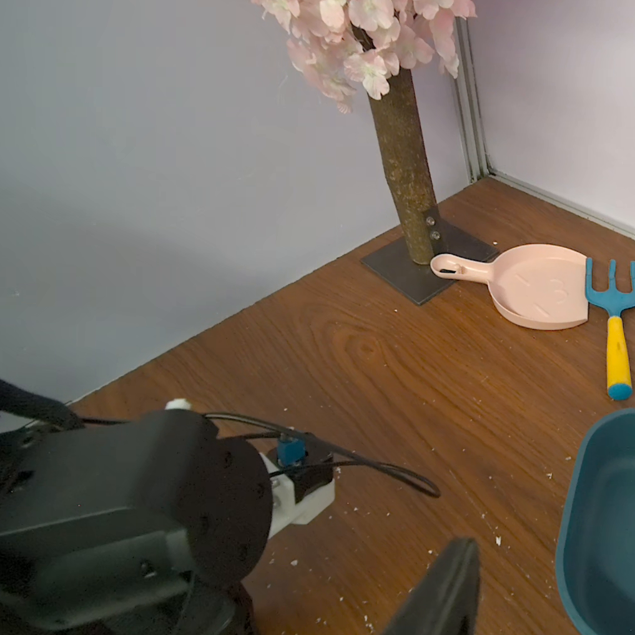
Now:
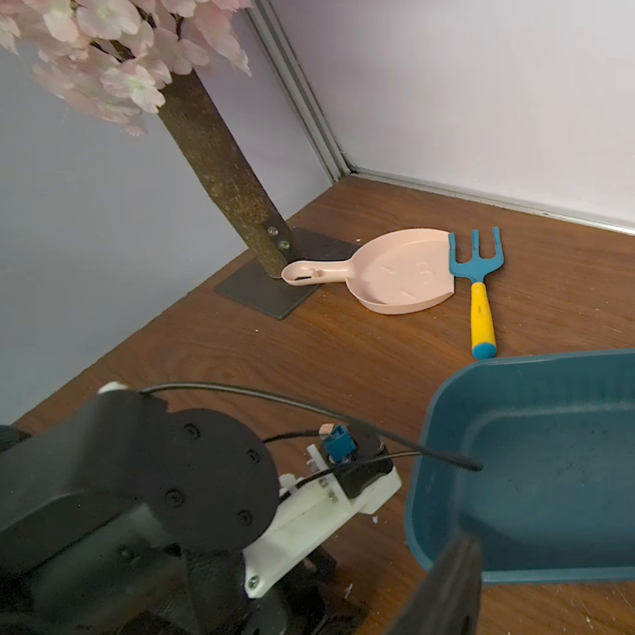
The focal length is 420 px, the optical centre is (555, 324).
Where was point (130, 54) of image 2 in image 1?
[370, 44]
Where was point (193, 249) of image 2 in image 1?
[349, 218]
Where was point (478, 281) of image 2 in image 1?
[615, 315]
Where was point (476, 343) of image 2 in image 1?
[613, 381]
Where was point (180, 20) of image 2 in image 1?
[418, 20]
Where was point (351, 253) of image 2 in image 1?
[491, 256]
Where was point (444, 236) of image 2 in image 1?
[582, 259]
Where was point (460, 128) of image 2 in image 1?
[619, 156]
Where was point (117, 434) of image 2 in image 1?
on the gripper
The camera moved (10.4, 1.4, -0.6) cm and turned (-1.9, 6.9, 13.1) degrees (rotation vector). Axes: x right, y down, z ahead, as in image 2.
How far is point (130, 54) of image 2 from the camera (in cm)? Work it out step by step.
In image 1: (370, 44)
Lens distortion: small, but non-square pixels can throw off triangulation
Depth ≈ 37.3 cm
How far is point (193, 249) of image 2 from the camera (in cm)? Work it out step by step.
In image 1: (349, 218)
Lens distortion: small, but non-square pixels can throw off triangulation
Depth ≈ 61.5 cm
